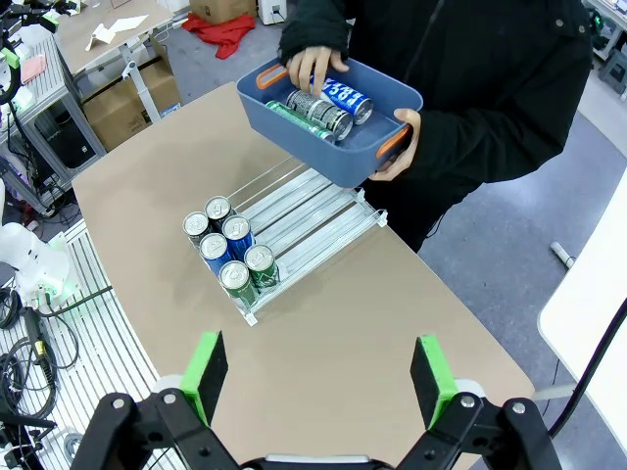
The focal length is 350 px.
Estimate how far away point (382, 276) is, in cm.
73.8
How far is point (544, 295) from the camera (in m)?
1.635
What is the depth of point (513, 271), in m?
1.701
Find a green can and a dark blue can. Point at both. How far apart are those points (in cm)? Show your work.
Green can: pixel (236, 279), depth: about 59.1 cm
Dark blue can: pixel (236, 229), depth: about 63.2 cm
Difference in the image plane: about 8.7 cm
Depth difference = 63.2 - 59.1 = 4.1 cm
Distance = sqrt(difference in the image plane^2 + depth difference^2) = sqrt(8.7^2 + 4.1^2) = 9.6 cm
